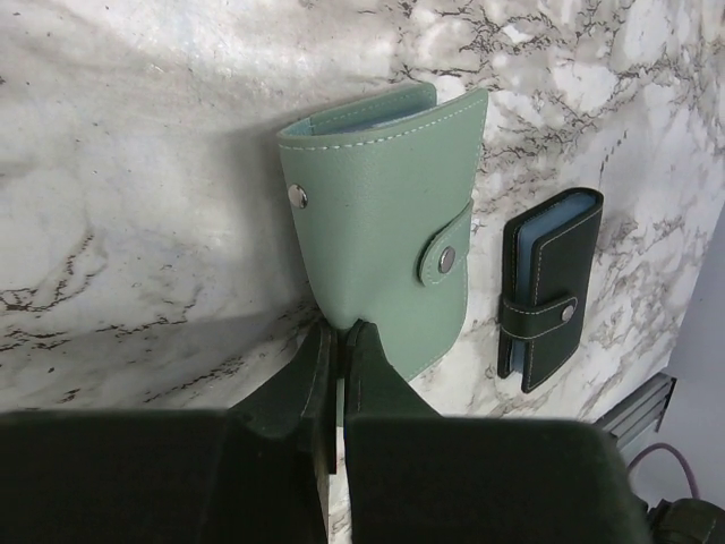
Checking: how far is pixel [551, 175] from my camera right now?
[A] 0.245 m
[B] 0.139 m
A

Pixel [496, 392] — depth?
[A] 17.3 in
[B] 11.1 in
B

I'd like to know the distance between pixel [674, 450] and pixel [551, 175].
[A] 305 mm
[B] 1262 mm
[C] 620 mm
C

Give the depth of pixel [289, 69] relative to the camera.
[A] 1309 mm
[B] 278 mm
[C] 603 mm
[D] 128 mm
D

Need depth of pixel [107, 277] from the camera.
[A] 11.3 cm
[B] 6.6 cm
A

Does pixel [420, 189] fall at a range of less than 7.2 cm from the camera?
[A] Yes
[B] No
B

